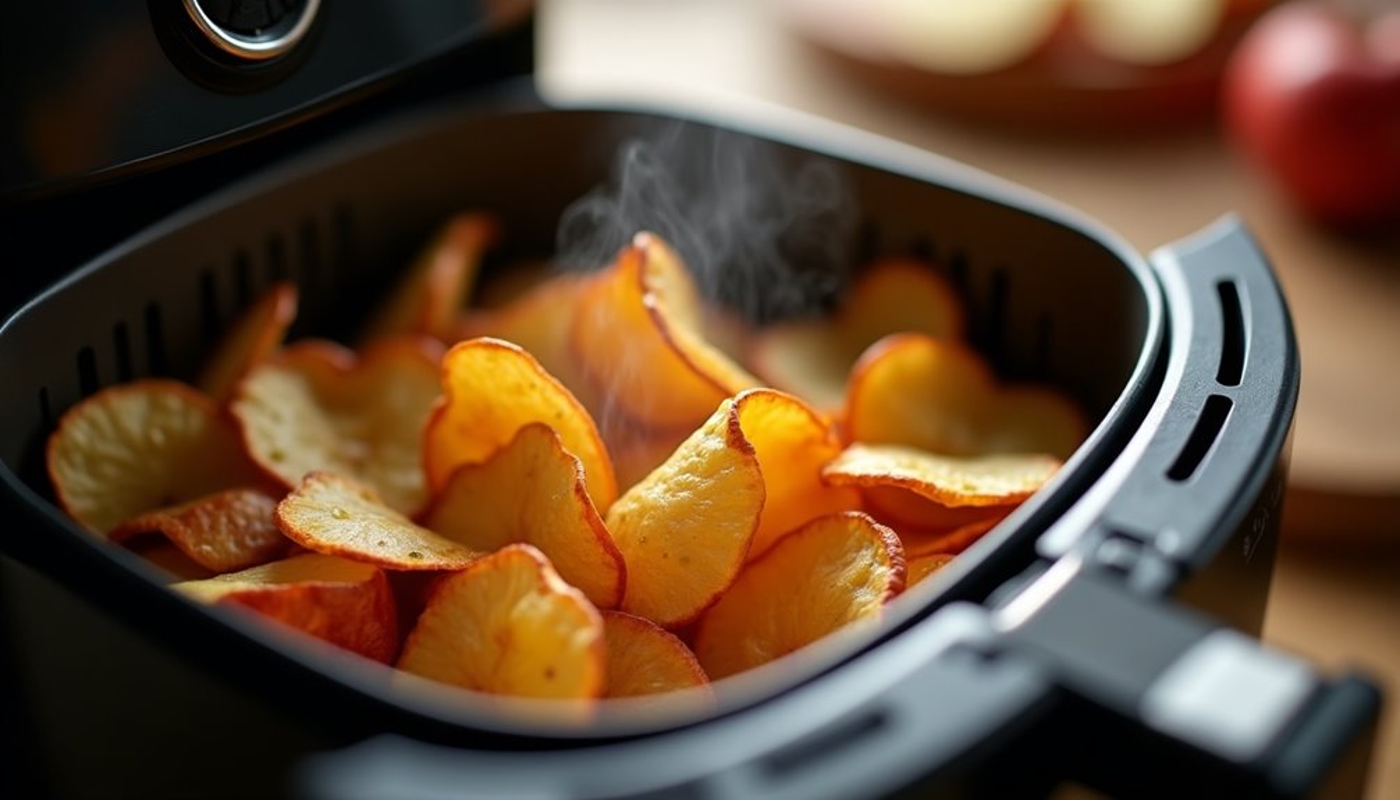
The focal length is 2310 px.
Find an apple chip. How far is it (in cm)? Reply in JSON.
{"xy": [952, 404], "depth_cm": 61.9}
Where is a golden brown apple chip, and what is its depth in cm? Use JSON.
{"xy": [689, 523], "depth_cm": 52.8}
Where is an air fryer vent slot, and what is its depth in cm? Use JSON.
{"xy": [1230, 334], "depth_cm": 54.8}
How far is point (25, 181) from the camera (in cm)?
54.2
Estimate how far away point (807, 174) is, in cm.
65.9
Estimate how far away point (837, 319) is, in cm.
66.7
